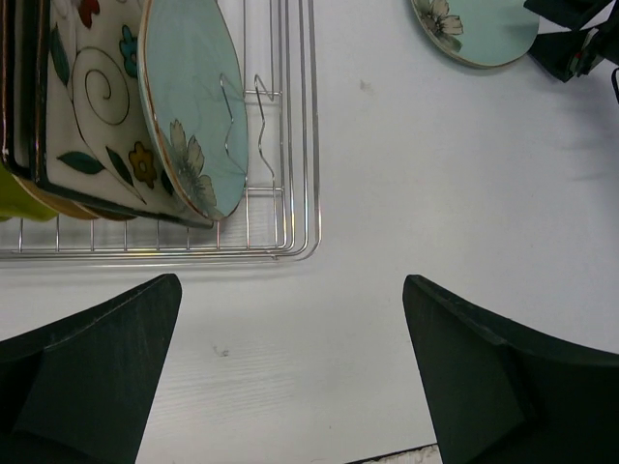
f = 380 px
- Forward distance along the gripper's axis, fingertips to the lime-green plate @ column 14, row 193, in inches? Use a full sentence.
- Only counting the approach direction, the lime-green plate @ column 14, row 193 is forward of the fingertip plane by 4.2 inches.
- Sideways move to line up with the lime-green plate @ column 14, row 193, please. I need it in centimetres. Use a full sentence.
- For the fingers to line up with the lime-green plate @ column 14, row 193, the hand should shift 19.9 centimetres to the left.
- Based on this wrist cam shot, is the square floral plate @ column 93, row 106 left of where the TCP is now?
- Yes.
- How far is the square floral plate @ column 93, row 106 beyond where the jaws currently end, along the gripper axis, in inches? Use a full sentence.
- The approach-axis offset between the TCP and the square floral plate @ column 93, row 106 is 4.9 inches.
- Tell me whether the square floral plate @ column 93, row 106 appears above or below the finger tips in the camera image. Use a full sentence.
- The square floral plate @ column 93, row 106 appears above the finger tips in the camera image.
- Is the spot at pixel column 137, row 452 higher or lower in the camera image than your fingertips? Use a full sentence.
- In the camera image, the spot at pixel column 137, row 452 appears lower than the fingertips.
